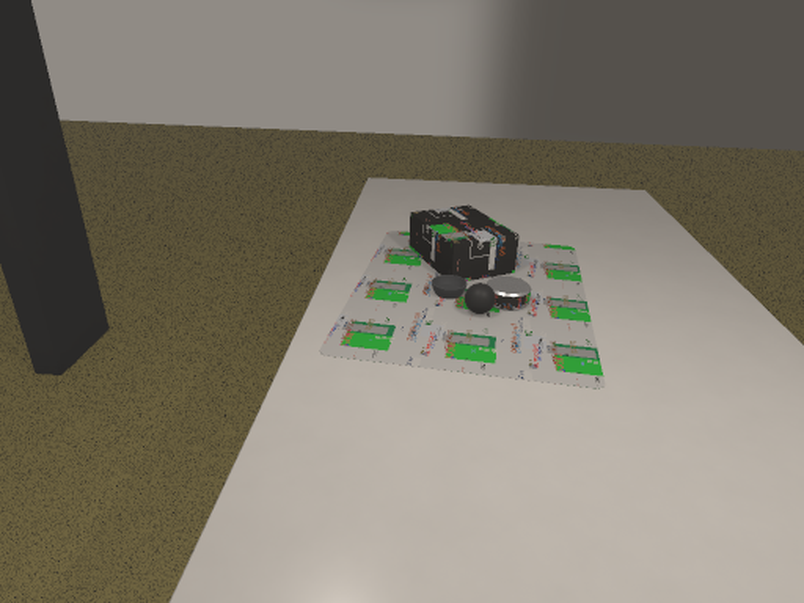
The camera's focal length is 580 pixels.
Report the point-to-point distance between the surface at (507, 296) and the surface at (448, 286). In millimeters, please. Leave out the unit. 136
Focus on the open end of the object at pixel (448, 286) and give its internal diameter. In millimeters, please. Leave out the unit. 64
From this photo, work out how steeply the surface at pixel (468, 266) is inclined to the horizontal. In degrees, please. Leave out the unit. 90
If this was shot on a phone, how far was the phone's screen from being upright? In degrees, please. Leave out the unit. 27
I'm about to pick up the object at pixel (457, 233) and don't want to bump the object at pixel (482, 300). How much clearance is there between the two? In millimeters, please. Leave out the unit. 96
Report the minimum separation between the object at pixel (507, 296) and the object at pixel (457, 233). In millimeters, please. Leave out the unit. 62
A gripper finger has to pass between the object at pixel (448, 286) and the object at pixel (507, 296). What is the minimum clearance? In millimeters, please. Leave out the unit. 36
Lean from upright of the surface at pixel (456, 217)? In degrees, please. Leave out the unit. 90
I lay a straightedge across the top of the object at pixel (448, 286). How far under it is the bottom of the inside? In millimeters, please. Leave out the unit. 18
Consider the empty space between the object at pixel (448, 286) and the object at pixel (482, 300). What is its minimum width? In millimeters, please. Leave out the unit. 30
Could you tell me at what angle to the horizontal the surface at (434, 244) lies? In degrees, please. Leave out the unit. 90
